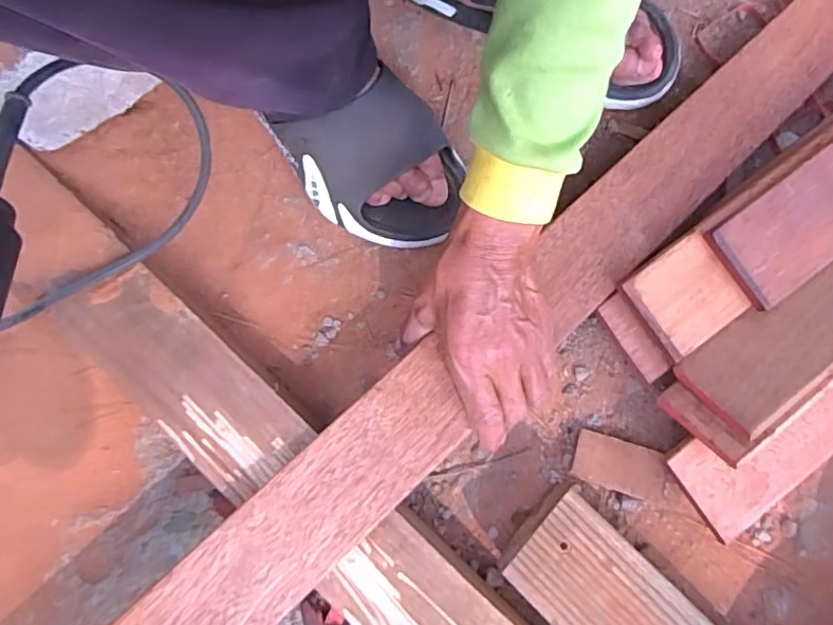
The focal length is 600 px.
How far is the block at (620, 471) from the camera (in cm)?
42.5
